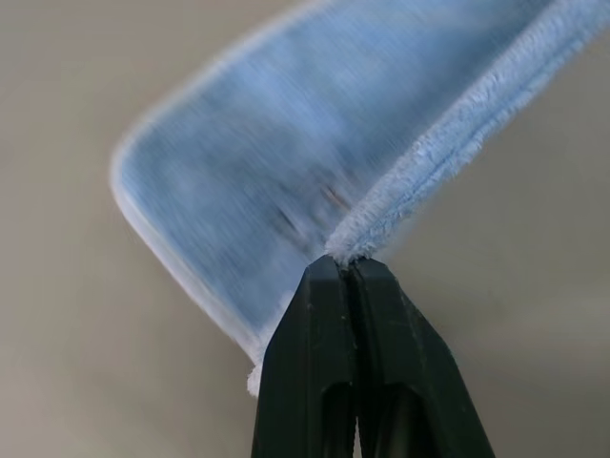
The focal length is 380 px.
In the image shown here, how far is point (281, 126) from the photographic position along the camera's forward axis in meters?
0.172

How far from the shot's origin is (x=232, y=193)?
0.530ft

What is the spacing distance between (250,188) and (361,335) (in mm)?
106

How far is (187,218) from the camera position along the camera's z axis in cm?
15.9

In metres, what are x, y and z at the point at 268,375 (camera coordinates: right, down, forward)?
(-0.006, 0.024, 0.062)

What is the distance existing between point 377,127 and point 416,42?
5.0 cm

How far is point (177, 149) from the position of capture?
16.9 centimetres

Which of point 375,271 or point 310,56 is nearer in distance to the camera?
point 375,271

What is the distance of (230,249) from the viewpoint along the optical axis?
154 mm

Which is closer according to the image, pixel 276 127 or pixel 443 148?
pixel 443 148

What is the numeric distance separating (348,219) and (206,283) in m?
0.080

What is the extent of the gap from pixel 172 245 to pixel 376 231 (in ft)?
0.319

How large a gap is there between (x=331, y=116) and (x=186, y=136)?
0.067m

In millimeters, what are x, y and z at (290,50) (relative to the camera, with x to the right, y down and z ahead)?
(-7, -88, 183)

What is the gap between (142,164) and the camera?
16.7 centimetres

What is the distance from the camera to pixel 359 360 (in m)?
0.068

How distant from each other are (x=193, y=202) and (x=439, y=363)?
0.412 feet

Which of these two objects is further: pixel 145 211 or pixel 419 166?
pixel 145 211

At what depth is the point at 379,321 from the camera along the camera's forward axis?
6.8 cm

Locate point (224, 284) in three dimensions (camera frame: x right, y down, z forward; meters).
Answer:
(-0.032, 0.022, 0.149)

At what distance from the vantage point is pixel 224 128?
0.563ft
